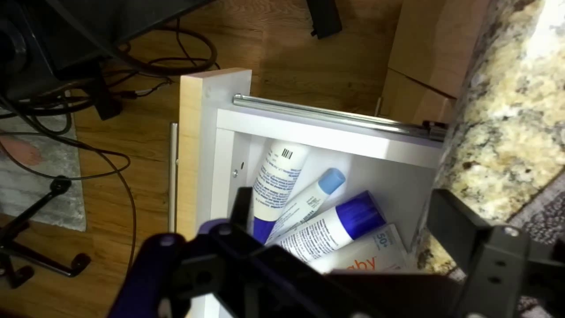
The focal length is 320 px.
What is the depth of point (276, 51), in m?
0.970
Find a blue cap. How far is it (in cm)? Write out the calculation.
Pixel: (332, 178)
Edges: (322, 189), (340, 171)
Size in pixels = √((340 - 322)² + (189 - 171)²) = 25 px
True size ≈ 2.6 cm
Distance from the camera = focal length · true size / size in pixels = 320 · 2.6 / 25 = 33.3 cm
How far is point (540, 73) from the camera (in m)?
0.156
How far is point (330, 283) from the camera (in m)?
0.082
